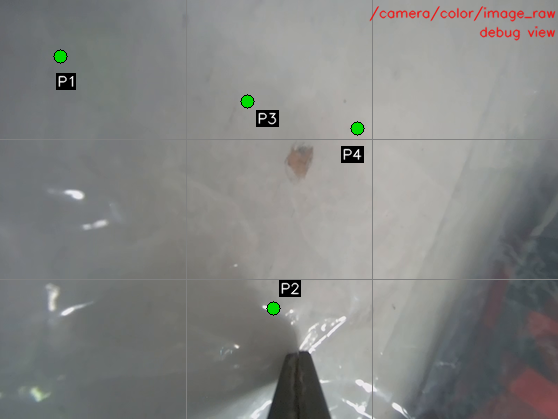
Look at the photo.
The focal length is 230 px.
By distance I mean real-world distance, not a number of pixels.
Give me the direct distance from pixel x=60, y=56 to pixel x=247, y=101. 0.037 m
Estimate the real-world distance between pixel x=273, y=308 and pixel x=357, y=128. 0.069 m
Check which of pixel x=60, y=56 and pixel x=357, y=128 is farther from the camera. pixel x=357, y=128
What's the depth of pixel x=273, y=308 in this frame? 0.094 m
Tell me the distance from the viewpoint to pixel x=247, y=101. 0.058 m
